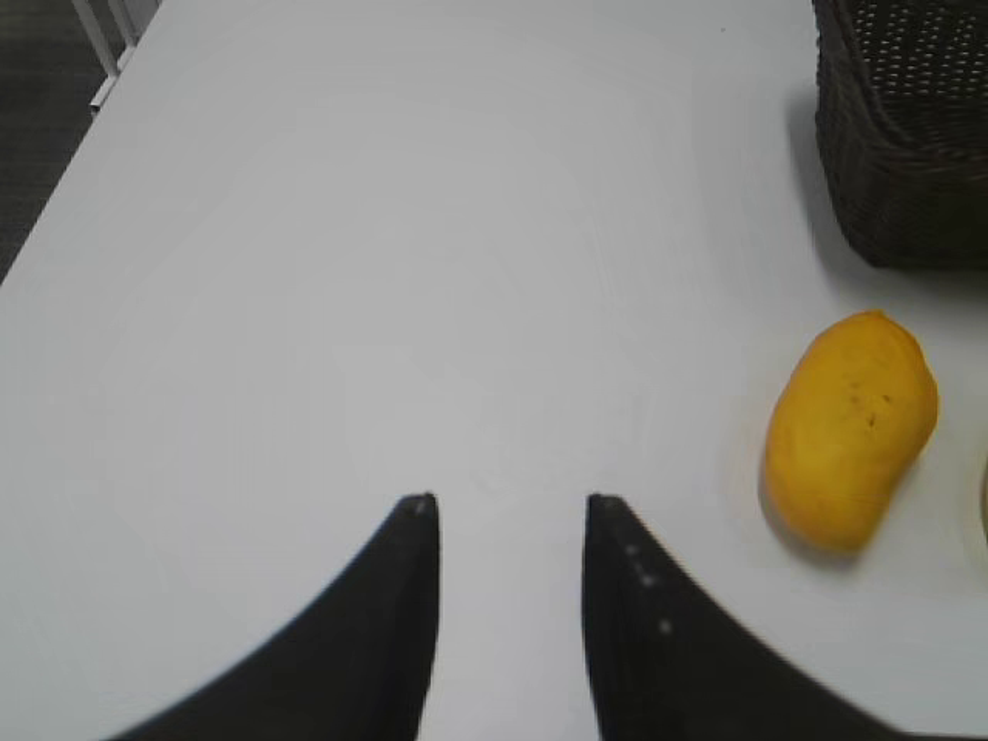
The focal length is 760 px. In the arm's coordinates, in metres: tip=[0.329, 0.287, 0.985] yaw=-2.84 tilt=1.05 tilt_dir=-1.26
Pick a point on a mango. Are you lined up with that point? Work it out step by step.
Mango: pixel (849, 429)
Spot straight below the gripper: below the picture
Gap right in the picture ≈ 0.145 m
Gap up in the picture ≈ 0.131 m
Picture right, in the arm's axes = (cos(yaw), sin(yaw)) = (cos(-2.84), sin(-2.84)) = (-0.955, -0.297)
Picture up, in the arm's axes = (-sin(yaw), cos(yaw)) = (0.297, -0.955)
Move = gap right × picture right + gap up × picture up = 0.145 × (-0.955, -0.297) + 0.131 × (0.297, -0.955) = (-0.100, -0.168) m
Goal = tip + move = (0.329, 0.287) + (-0.100, -0.168) = (0.229, 0.119) m
Length of the move = √((-0.100)² + (-0.168)²) = 0.196 m
Lined up (within 0.02 m)? 0.196 ≥ 0.02, so no
